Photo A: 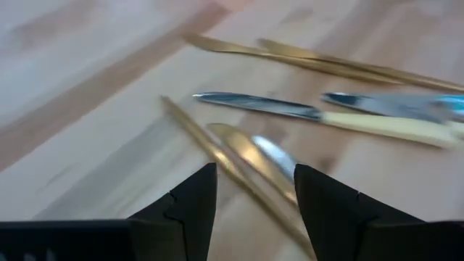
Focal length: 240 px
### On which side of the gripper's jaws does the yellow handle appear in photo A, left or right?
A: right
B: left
A: right

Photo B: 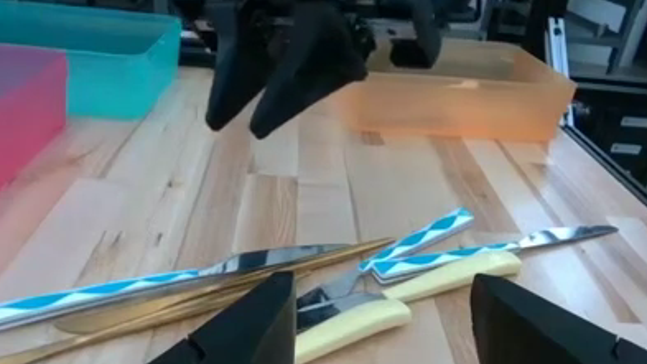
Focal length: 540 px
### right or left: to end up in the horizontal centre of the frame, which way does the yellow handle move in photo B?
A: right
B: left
B: left

